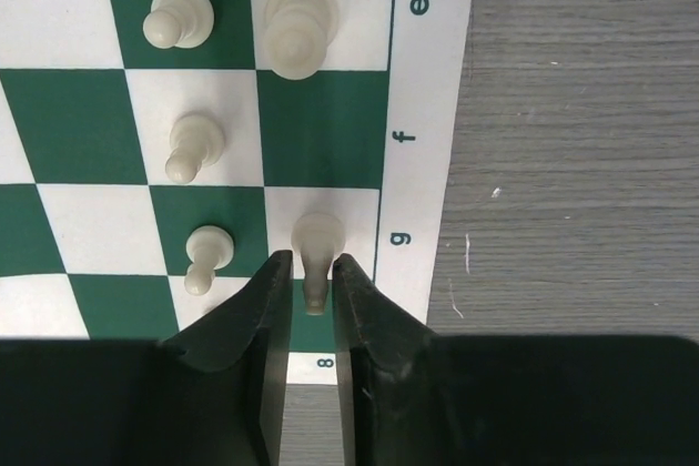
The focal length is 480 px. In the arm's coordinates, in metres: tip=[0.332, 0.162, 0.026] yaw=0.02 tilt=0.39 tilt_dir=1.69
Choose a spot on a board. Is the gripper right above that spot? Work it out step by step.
Board: at (26, 221)
Where the gripper would land: (309, 263)
Error right in the image ≈ -0.097 m
Error up in the image ≈ 0.006 m
Image right, in the arm's axes = (cos(yaw), sin(yaw)) = (cos(0.02), sin(0.02)) = (1.000, 0.020)
Image up, in the arm's axes = (-sin(yaw), cos(yaw)) = (-0.020, 1.000)
Move = error right * image right + error up * image up = -0.097 * (1.000, 0.020) + 0.006 * (-0.020, 1.000) = (-0.097, 0.004) m
Goal = tip + move = (0.332, 0.162) + (-0.097, 0.004) = (0.235, 0.166) m
Distance to move = sqrt((-0.097)^2 + 0.004^2) = 0.097 m
Lined up (within 0.02 m)? 0.097 >= 0.02, so no
